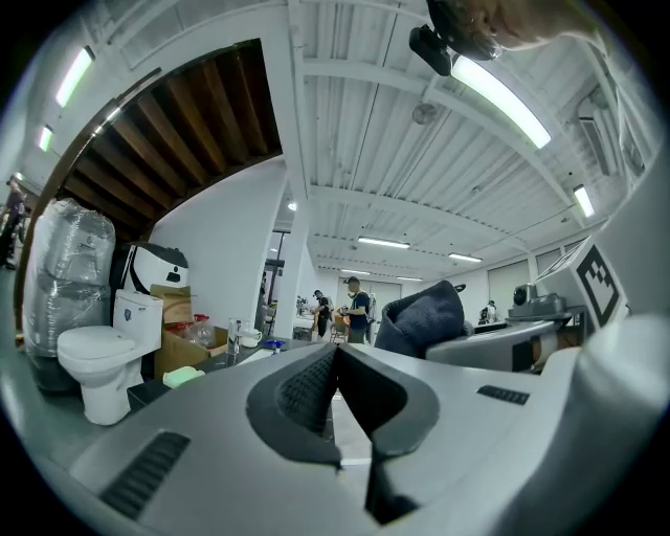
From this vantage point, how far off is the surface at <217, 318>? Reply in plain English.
Maybe 4.1ft.
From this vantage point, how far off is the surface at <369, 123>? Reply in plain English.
Maybe 4.2ft.
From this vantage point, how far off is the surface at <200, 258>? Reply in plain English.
Maybe 4.4ft.
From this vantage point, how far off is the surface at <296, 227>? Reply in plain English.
Maybe 8.1ft.
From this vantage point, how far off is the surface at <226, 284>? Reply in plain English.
Maybe 4.3ft.
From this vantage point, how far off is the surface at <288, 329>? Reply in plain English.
Maybe 6.9ft.
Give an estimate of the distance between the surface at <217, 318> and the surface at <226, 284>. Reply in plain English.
Approximately 1.1ft.
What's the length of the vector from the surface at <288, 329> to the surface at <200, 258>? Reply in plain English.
4.7ft
